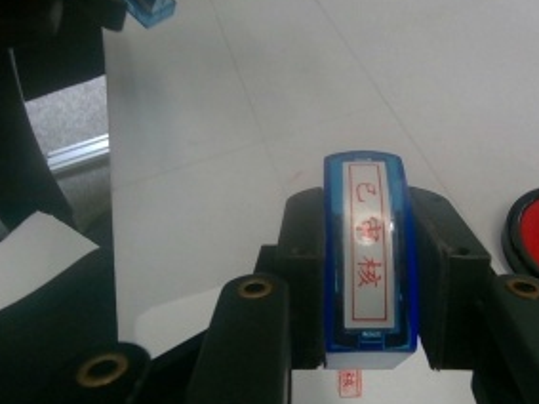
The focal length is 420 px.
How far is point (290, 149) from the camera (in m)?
0.28
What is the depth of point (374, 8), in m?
0.37
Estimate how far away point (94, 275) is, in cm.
25.4
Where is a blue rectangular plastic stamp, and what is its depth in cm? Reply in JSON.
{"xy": [370, 284], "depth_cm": 8.8}
